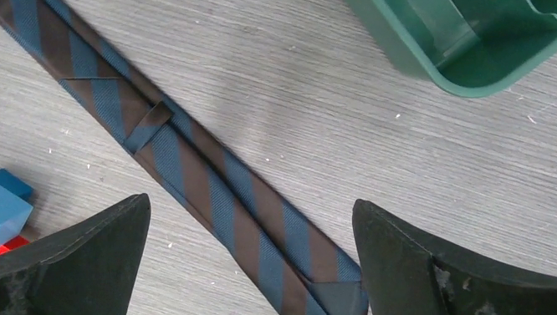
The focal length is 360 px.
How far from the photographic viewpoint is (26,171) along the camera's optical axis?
0.965 feet

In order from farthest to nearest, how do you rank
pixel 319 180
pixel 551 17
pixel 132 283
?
1. pixel 319 180
2. pixel 551 17
3. pixel 132 283

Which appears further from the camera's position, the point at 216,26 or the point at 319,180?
the point at 319,180

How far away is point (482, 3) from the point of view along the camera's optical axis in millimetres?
234

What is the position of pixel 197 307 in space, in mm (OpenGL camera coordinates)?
(-73, -135, -316)

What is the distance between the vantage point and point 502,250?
298 mm

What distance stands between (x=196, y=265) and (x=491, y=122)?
0.260 metres

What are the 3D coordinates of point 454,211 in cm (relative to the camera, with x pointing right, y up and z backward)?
(13.8, -4.3, -29.3)

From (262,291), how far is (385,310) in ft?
0.661

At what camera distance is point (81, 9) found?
0.877ft

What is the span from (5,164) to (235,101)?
0.680 feet

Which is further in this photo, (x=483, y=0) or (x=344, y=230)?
(x=344, y=230)

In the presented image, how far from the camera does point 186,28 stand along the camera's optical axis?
0.269m

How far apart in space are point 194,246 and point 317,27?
20.2 centimetres

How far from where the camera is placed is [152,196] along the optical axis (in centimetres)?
29.6

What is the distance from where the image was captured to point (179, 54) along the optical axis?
0.273 m

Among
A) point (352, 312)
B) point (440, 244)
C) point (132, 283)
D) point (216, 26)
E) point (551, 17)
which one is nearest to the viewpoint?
point (440, 244)

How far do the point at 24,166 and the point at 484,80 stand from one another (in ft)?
1.126

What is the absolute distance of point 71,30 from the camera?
263 millimetres

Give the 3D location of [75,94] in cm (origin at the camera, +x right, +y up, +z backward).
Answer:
(-15.6, 4.8, -26.8)

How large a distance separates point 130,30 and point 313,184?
185 mm

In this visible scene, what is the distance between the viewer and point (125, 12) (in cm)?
26.7

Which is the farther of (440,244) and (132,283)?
(132,283)
